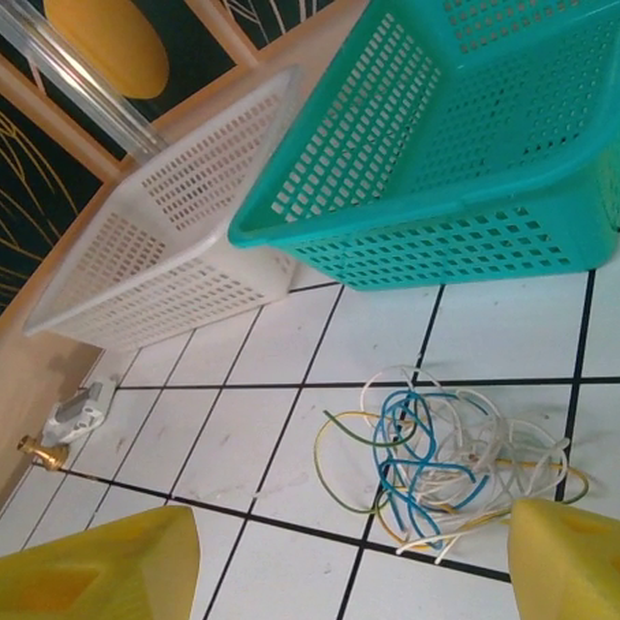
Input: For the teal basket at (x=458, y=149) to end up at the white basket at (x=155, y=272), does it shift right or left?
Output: left
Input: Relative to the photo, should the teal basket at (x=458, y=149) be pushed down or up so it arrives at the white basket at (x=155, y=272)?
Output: down
